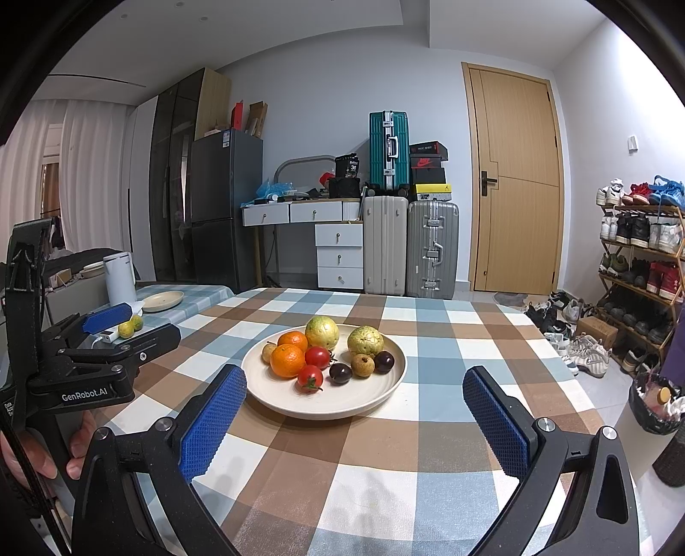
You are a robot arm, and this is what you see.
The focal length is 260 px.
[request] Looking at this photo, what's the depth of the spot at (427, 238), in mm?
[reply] 1696 mm.
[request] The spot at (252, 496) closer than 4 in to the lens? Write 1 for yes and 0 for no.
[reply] 0
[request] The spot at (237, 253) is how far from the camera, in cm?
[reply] 204.1 cm.
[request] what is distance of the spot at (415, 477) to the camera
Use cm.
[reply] 17.0 cm.
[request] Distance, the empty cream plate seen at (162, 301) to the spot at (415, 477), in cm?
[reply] 100.1 cm.
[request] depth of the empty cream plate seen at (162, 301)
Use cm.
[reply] 79.7 cm.
